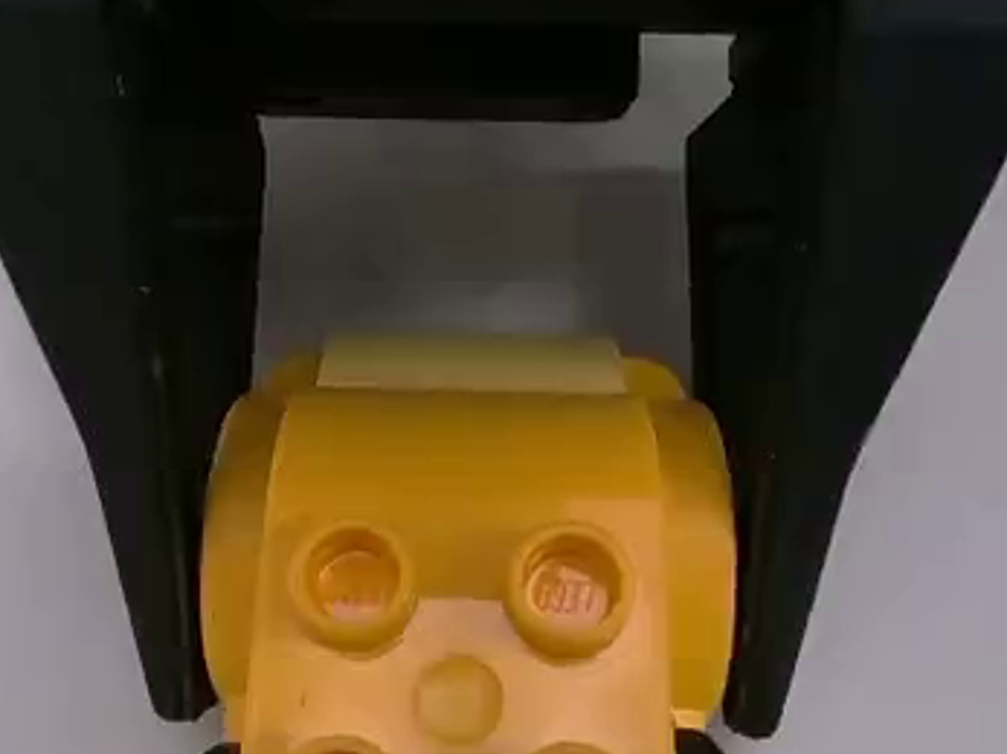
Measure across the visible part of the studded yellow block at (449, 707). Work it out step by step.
Physical span ~ 4.4 cm
Opposite edges: (224, 707), (712, 707)
Span in the image = 712 - 224 = 488 px
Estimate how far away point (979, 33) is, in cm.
9.2
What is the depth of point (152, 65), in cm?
10.6
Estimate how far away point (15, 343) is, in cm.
16.1
